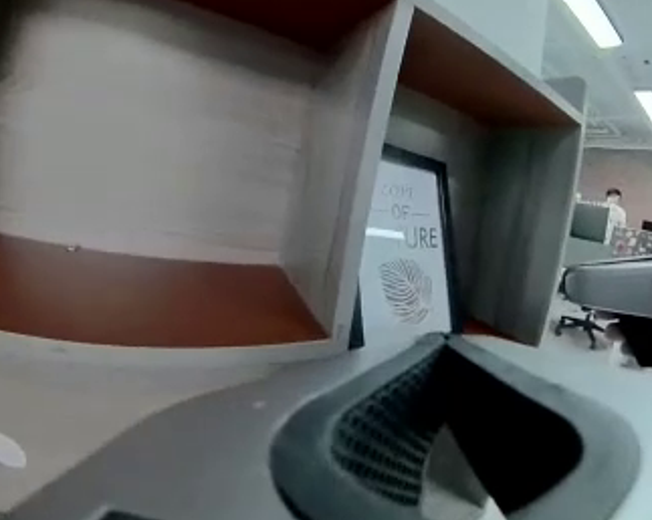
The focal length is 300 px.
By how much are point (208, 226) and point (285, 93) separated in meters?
0.131

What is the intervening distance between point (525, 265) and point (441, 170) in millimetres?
154

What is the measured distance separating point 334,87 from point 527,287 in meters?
0.299

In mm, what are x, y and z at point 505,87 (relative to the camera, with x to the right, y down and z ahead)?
(153, -152, 207)

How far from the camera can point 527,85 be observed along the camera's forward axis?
186 mm

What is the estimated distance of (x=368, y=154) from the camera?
0.157 m

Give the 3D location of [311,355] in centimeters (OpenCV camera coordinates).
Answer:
(-0.9, 5.5, 18.3)

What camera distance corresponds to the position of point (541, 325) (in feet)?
0.953

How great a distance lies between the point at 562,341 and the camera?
2361mm

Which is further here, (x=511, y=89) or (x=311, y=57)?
(x=311, y=57)

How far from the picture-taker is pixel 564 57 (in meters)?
1.873

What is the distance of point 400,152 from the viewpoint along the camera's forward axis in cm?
28.4

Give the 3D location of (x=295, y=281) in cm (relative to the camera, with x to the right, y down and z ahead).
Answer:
(-2.3, 1.6, 24.9)

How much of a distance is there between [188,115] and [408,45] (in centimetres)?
18.4

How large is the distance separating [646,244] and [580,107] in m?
2.363

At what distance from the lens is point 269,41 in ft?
0.757

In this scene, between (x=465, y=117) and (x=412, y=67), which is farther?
(x=465, y=117)

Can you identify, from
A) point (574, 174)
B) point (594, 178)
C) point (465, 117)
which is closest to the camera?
point (574, 174)

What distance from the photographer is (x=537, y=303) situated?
0.964 ft

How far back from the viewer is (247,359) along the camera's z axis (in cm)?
17.0

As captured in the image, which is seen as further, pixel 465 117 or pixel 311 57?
pixel 465 117

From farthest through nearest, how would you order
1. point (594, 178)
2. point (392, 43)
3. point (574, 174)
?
point (594, 178), point (574, 174), point (392, 43)

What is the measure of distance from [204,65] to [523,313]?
0.409m
